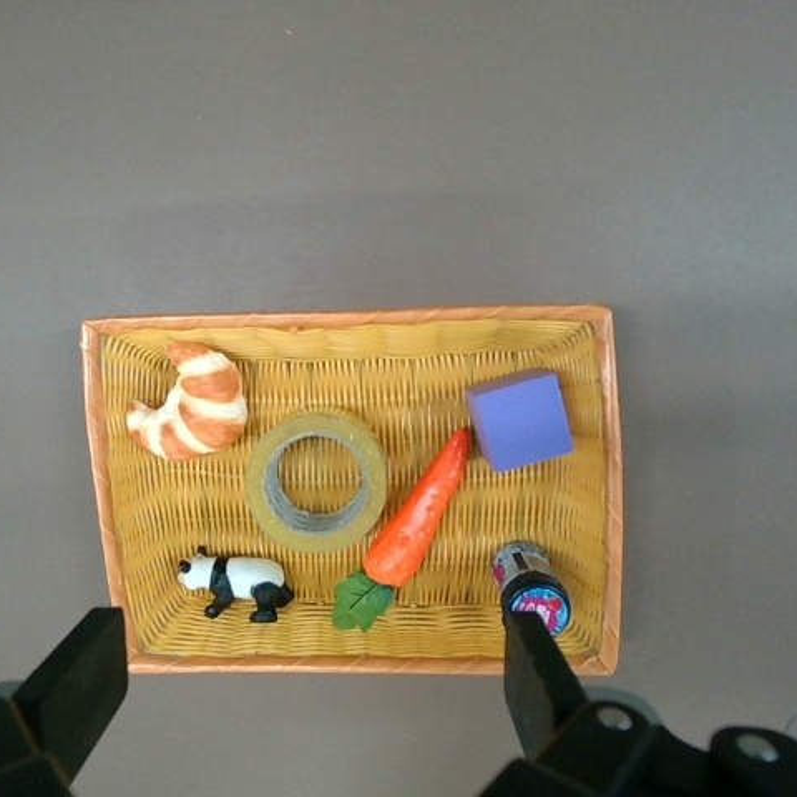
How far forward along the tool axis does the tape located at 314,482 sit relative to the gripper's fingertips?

386 millimetres

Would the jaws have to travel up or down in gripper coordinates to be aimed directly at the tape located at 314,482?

down

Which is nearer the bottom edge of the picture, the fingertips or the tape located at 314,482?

the fingertips

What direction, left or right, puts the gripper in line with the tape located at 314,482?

left

